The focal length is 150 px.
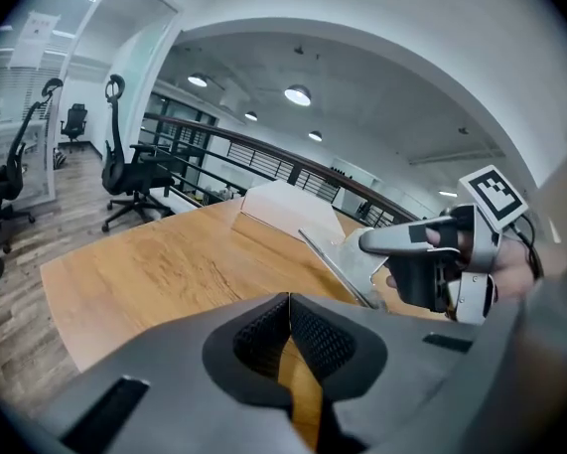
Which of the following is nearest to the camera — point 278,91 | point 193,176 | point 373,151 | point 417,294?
point 417,294

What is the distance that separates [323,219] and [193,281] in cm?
29.4

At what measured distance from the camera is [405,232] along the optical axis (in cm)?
12.6

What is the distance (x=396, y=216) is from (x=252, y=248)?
1093 mm

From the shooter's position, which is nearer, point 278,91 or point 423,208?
point 278,91

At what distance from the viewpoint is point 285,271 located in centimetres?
22.8

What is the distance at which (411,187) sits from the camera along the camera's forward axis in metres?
5.225

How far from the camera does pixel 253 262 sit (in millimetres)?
216

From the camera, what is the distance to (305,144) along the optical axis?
6145mm

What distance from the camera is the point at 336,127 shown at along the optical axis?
199.74 inches

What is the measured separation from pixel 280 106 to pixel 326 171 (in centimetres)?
638.1

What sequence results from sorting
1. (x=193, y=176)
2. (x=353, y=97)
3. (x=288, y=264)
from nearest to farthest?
(x=288, y=264), (x=353, y=97), (x=193, y=176)

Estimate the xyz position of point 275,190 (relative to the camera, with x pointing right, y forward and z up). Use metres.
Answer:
(-0.022, 0.405, 0.102)

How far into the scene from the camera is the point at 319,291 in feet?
0.701

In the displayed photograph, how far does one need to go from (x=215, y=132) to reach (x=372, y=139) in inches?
239.54

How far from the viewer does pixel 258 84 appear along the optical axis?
12.994 feet

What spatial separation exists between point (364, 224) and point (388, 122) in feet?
15.188

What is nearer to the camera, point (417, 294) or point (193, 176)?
point (417, 294)

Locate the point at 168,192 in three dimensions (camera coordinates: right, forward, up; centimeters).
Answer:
(-130.4, 143.6, 38.0)

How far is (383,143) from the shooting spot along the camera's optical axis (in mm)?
4694

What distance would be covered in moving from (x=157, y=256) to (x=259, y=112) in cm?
768.2

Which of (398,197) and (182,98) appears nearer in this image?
(182,98)

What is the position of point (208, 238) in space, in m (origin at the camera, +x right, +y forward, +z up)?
(-0.115, 0.216, -0.019)
